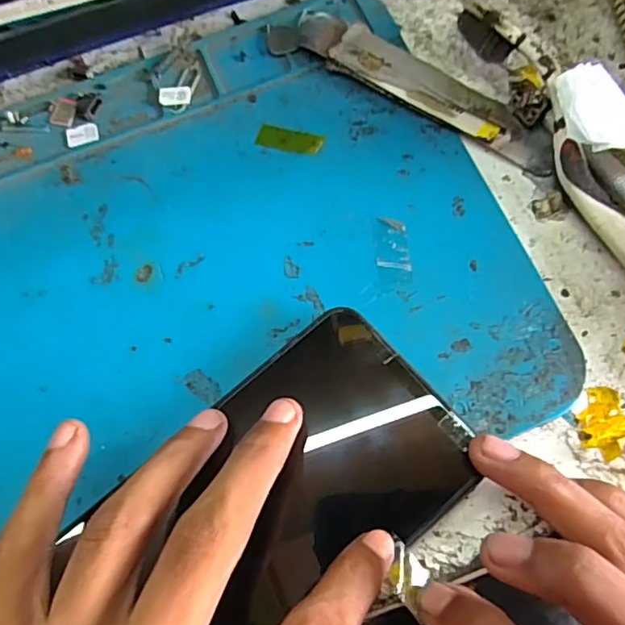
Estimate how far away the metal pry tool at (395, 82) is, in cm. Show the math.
Edges: (273, 25), (522, 130)
Actual size across the line of sight: about 10.8 cm
Size in the image = sqrt((522 - 273)^2 + (130 - 25)^2) = 270 px
Focal length: about 560 px
Depth = focal length * actual size / size in the image = 560 * 10.8 / 270 = 22.4 cm
